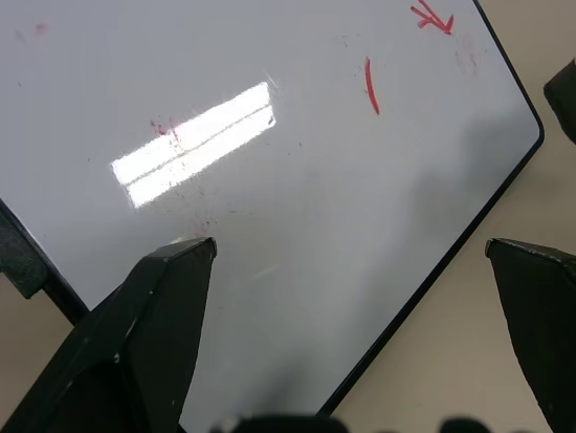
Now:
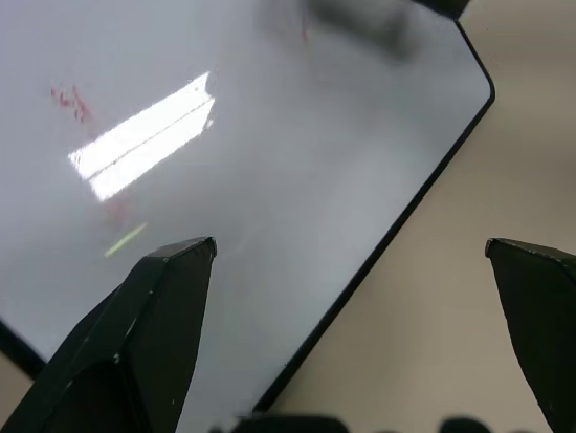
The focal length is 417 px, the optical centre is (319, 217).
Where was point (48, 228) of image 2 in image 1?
[140, 243]
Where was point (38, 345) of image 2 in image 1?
hidden
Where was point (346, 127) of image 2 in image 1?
[401, 164]
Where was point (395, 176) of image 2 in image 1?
[443, 213]
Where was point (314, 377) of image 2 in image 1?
[358, 401]
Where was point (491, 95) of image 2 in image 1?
[540, 137]
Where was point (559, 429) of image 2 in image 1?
on the gripper
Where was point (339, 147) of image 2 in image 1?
[394, 182]
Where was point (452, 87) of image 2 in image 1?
[503, 129]
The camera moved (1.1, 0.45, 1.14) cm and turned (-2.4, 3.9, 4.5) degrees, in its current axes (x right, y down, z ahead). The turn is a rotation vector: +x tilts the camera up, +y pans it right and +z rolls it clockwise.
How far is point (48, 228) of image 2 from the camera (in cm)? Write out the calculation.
Same point in image 1: (140, 243)
Lens distortion: small
With the camera's turn undone = (140, 243) rotated by (2.4, -3.9, -4.5) degrees = (108, 242)
Parallax in x = 108 - 48 = 60 px
Pixels from centre = 108 - 319 = -211 px
Depth = (focal length * move right - pixels from centre * move ahead) / parallax = (417 * 1.1 - (-211) * 1.14) / 60 = (458.7 - (-240.54)) / 60 = 699.24 / 60 = 11.7 cm
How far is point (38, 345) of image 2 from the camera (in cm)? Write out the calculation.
Same point in image 1: hidden, so can't triangulate
Depth by eye: about 10.6 cm
